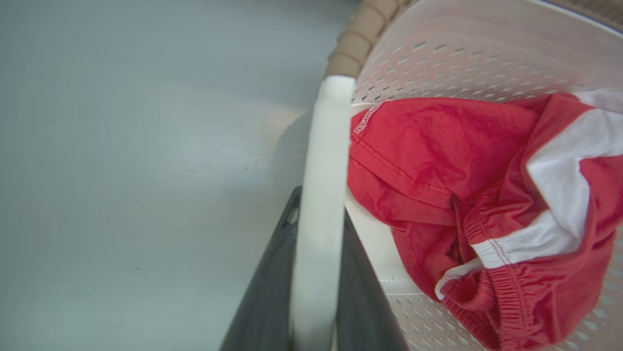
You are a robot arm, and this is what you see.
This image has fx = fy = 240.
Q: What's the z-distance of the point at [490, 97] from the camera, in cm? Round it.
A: 19 cm
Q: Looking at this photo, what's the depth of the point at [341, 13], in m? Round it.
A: 0.20 m
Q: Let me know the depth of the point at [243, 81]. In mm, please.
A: 192 mm
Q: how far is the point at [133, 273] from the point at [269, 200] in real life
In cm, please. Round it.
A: 13 cm
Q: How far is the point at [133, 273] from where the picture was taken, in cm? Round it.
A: 19 cm
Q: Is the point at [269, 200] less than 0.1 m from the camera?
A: no
